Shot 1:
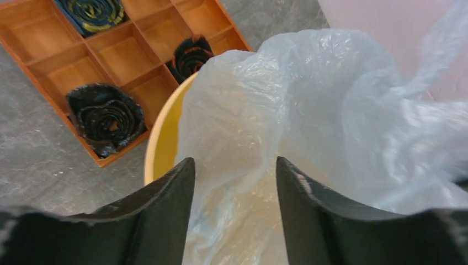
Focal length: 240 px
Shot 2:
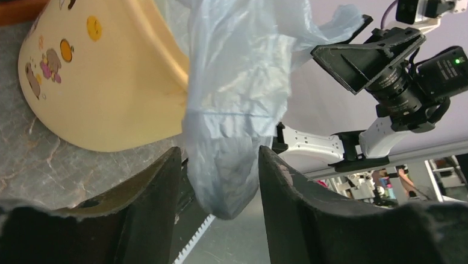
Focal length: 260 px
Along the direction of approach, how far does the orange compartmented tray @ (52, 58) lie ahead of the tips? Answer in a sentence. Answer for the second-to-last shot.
In the gripper's forward direction, the gap from the tips to the orange compartmented tray @ (52, 58) measures 8.9in.
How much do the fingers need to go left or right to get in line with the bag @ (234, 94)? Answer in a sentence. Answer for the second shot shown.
With respect to the gripper tips, the lateral displacement of the bag @ (234, 94) is 0.3in to the right.
